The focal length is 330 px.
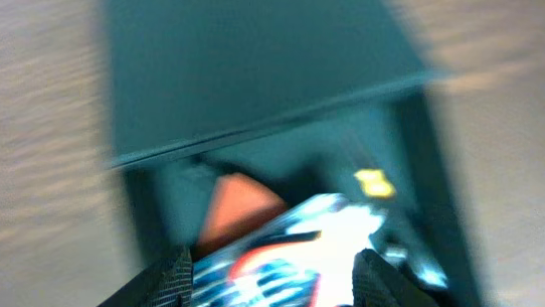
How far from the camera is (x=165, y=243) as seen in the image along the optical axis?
244 millimetres

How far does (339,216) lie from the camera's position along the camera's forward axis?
0.745 feet

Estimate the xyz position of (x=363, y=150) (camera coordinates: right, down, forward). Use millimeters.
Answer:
(75, -3, 270)

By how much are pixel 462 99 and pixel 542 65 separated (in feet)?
0.271

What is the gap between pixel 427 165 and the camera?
22.1 centimetres

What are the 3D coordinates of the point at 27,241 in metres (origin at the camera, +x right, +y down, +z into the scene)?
(-0.191, 0.068, 0.254)

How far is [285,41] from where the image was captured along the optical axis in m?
0.206

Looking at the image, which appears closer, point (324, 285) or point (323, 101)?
point (323, 101)

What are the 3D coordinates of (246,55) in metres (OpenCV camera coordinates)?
(-0.016, -0.061, 0.203)

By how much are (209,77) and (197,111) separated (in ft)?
0.079

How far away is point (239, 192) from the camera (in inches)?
9.60

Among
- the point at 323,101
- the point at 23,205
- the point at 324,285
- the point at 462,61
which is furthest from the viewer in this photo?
the point at 462,61

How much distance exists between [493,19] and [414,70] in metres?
0.160

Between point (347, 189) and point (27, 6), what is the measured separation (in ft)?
0.961

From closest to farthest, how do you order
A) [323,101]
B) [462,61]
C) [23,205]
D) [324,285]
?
1. [323,101]
2. [324,285]
3. [23,205]
4. [462,61]

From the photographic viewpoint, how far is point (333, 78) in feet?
0.629

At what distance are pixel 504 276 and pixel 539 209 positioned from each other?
6.6 cm

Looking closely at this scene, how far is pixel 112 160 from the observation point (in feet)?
0.594

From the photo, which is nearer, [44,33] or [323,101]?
[323,101]

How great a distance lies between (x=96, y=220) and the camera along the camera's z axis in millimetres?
258

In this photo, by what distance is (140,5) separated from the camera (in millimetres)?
230

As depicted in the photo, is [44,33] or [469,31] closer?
[44,33]

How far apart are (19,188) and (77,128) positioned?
64mm
